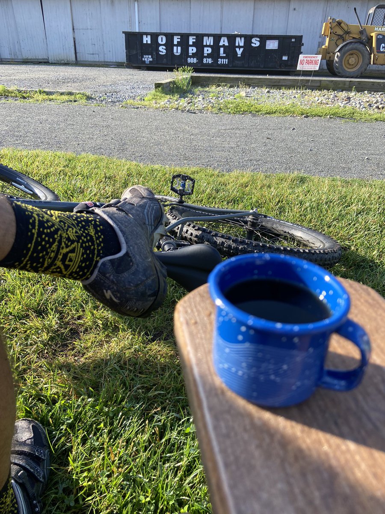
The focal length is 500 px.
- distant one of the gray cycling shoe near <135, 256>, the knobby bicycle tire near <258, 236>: knobby bicycle tire
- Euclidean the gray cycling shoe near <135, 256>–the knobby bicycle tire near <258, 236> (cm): 82.2
